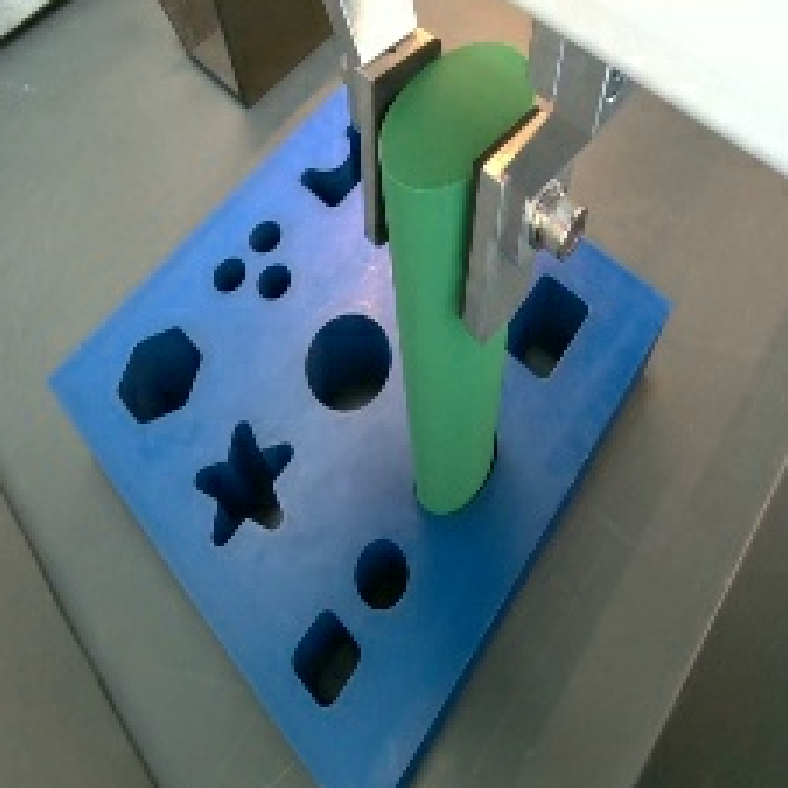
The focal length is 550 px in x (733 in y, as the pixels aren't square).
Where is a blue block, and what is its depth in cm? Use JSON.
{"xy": [292, 523], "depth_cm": 24.1}
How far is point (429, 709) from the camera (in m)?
0.207
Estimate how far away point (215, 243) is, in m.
0.310
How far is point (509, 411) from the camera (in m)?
0.255
